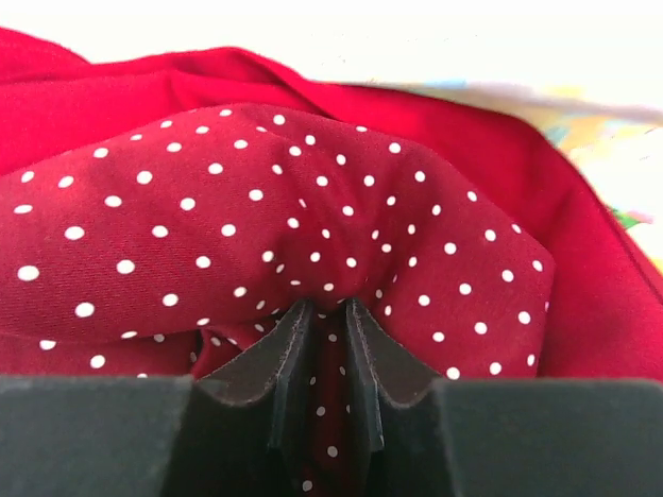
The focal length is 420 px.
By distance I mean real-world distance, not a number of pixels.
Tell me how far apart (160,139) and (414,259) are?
0.275 feet

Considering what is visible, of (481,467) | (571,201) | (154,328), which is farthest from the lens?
(571,201)

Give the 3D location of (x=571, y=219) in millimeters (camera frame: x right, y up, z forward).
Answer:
(86, 10, 148)

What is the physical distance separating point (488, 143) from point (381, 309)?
0.079 meters

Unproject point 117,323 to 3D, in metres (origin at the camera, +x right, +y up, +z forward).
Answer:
(-0.053, -0.019, 0.103)

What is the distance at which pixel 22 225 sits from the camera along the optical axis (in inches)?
3.90

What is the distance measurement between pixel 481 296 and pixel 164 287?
9.1 centimetres

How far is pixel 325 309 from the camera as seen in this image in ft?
0.439

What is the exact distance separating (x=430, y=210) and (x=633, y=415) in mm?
107

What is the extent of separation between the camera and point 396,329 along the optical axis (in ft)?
0.405

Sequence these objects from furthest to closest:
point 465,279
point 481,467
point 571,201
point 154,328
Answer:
point 571,201 → point 465,279 → point 154,328 → point 481,467

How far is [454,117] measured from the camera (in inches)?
6.26

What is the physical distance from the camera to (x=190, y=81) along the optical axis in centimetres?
15.5

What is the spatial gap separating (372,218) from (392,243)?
0.43 inches

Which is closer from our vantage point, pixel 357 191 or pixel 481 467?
pixel 481 467

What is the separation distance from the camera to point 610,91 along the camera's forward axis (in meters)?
0.150

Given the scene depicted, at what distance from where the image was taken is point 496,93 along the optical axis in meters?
0.152

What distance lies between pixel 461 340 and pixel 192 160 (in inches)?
3.62

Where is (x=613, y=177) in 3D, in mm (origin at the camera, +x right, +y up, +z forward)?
(106, 26, 155)

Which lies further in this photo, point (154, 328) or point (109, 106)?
point (109, 106)

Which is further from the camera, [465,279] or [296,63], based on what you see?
[296,63]

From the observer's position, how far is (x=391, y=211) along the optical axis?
13.7 centimetres

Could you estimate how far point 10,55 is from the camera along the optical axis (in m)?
0.153
